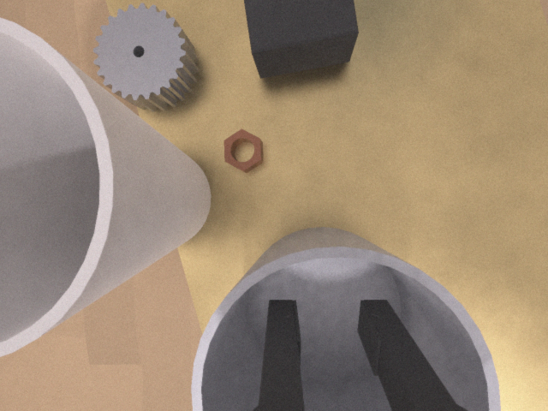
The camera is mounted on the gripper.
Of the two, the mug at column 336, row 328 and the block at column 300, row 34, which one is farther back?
the mug
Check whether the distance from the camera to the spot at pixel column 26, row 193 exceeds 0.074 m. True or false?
true
